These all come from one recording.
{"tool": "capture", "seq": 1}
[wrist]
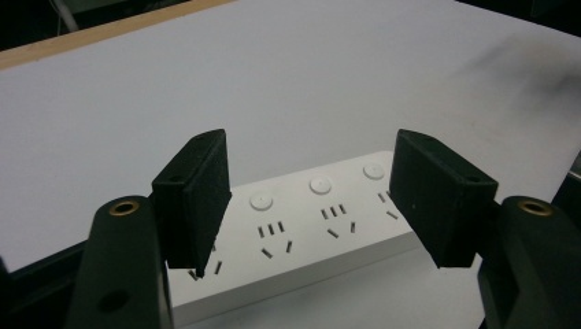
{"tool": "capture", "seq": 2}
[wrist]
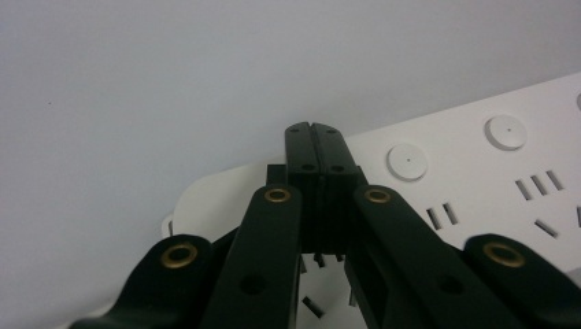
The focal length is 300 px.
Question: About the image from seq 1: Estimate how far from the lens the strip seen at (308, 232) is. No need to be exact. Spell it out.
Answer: Eighteen centimetres.

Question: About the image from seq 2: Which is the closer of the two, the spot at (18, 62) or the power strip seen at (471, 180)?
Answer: The power strip seen at (471, 180).

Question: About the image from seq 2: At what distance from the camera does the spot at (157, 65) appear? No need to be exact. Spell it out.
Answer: Seventeen centimetres.

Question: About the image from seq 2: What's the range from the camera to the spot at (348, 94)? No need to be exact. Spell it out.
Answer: Sixteen centimetres.

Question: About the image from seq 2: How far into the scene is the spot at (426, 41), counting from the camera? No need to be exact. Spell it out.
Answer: Seventeen centimetres.

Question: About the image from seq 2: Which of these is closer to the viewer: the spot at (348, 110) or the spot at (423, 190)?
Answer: The spot at (423, 190).

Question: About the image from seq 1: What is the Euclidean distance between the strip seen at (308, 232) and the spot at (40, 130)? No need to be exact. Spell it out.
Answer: Twenty-eight centimetres.

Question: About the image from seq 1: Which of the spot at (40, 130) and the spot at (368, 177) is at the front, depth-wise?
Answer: The spot at (368, 177).

